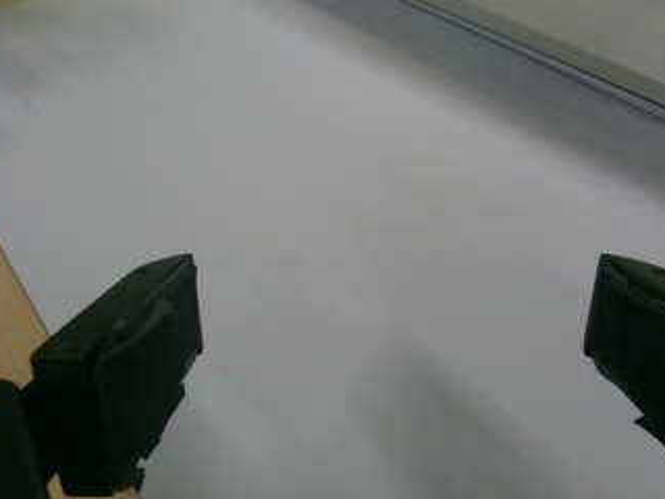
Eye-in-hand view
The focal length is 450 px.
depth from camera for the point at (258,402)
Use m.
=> About 0.148 m.
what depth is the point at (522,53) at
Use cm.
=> Around 23.0 cm.
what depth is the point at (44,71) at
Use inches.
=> The point at (44,71) sits about 10.6 in away.
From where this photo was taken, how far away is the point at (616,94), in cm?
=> Close to 20.4 cm.
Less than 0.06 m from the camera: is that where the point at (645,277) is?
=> no
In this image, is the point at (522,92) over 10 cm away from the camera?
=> yes
